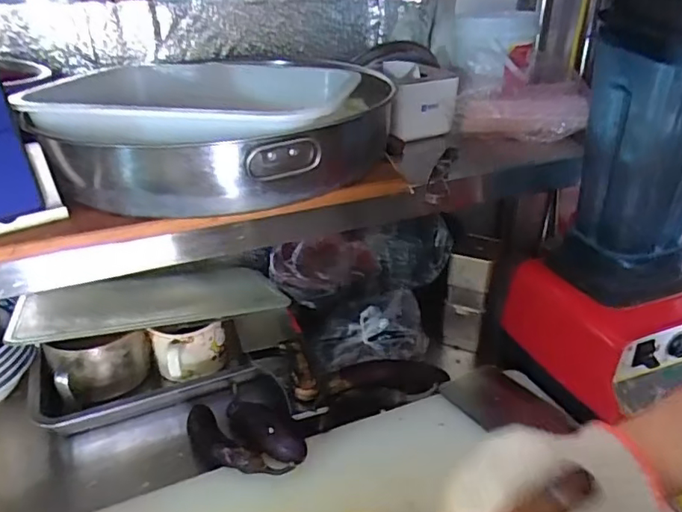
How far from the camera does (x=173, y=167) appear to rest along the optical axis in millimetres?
484

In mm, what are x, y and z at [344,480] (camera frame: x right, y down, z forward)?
(4, 248, 594)

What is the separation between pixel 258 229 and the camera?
0.580 meters

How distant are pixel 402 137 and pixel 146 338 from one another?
44.9cm

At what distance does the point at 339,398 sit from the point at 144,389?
29.6 cm

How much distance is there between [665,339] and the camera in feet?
2.054

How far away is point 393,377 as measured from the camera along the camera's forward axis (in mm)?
721

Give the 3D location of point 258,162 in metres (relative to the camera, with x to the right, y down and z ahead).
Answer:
(-0.074, -0.082, 0.492)

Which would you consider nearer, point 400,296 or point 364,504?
point 364,504

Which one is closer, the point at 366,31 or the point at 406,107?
the point at 406,107

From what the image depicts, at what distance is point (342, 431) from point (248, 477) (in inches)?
4.94

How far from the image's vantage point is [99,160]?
0.495 metres

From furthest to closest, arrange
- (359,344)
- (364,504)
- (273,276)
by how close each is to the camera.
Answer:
(273,276)
(359,344)
(364,504)

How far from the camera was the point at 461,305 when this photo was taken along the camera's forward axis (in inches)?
32.00

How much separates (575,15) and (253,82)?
1.975 ft

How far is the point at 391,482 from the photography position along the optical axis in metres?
0.599

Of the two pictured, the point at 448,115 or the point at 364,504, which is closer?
the point at 364,504

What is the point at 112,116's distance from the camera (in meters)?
0.502

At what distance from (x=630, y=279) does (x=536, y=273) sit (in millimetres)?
111

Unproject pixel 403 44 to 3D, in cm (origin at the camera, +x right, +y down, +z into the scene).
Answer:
(9.5, -32.4, 86.3)

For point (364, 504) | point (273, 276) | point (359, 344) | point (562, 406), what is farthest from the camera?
point (273, 276)

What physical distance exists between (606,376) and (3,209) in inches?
26.12

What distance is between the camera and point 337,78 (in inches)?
26.17
